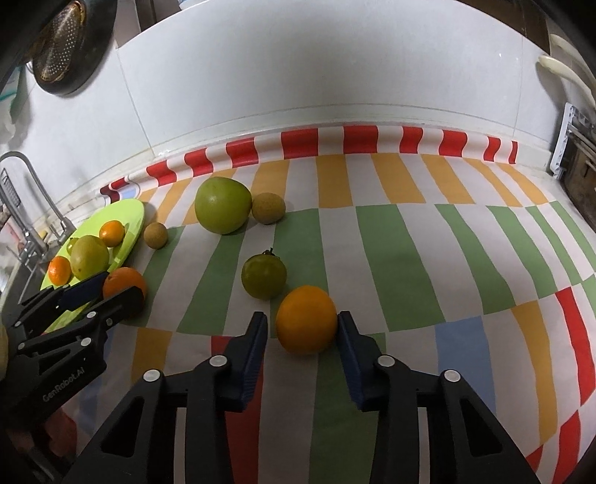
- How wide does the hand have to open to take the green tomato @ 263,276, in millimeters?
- To fit around the green tomato @ 263,276, the fingers should spread 28 mm.
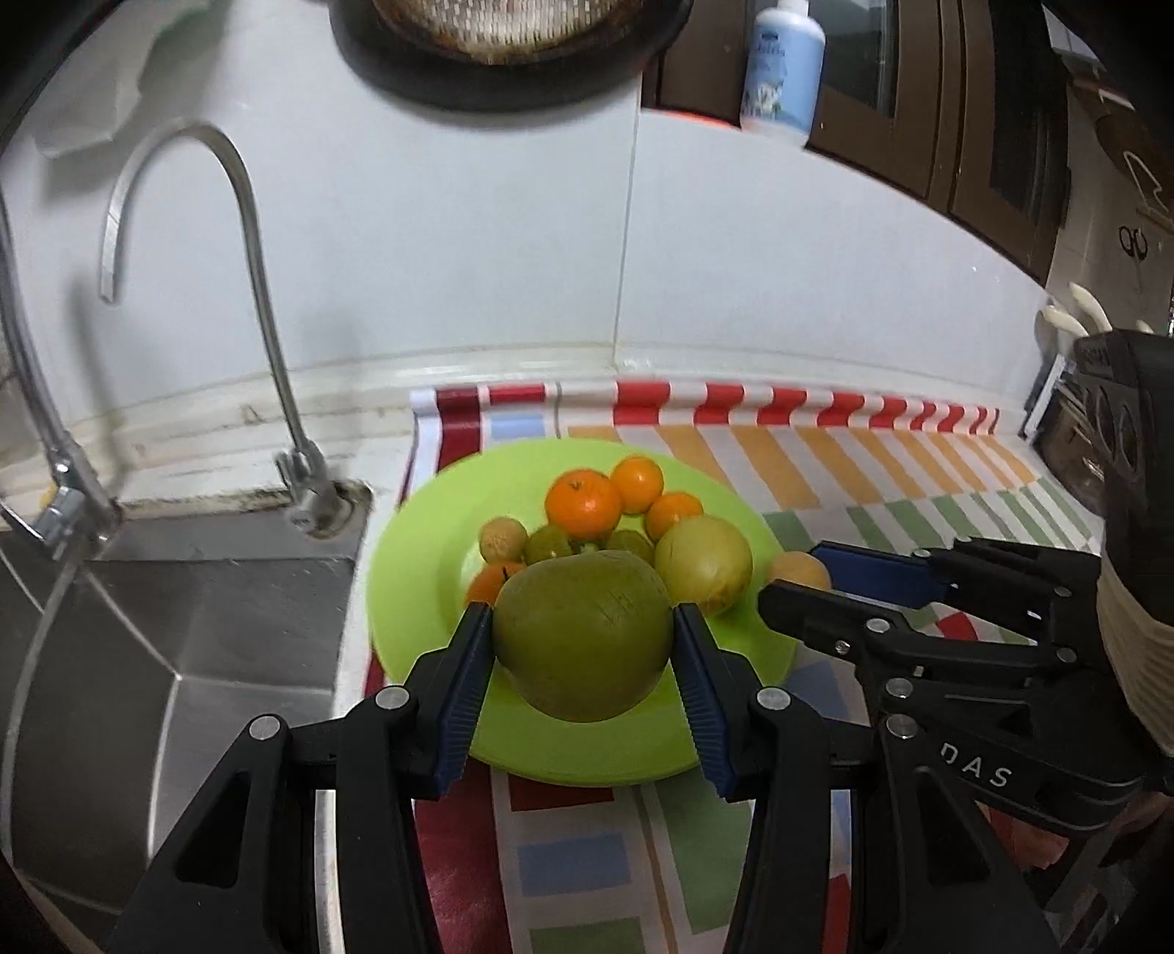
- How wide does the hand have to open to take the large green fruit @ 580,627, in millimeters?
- To fit around the large green fruit @ 580,627, the fingers should spread 43 mm.
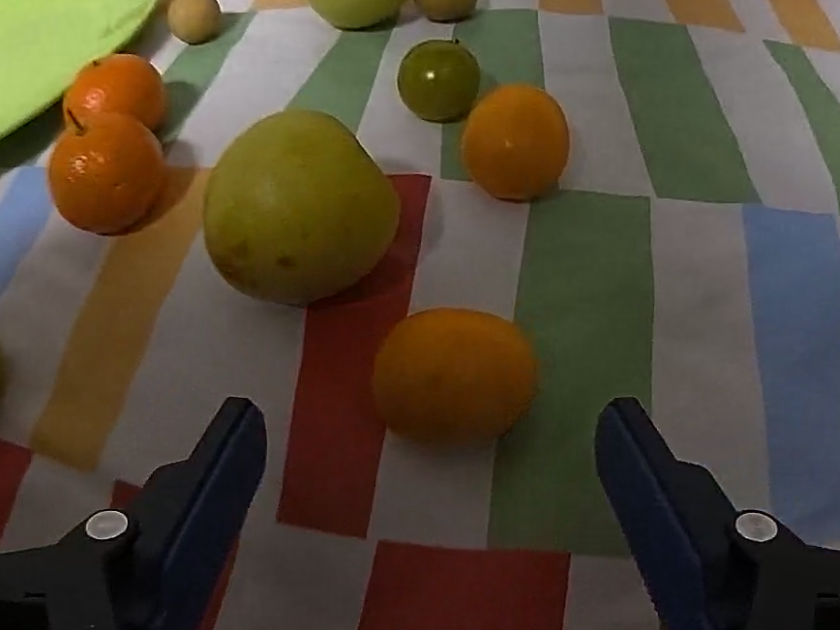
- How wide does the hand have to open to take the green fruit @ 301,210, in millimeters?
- To fit around the green fruit @ 301,210, the fingers should spread 45 mm.
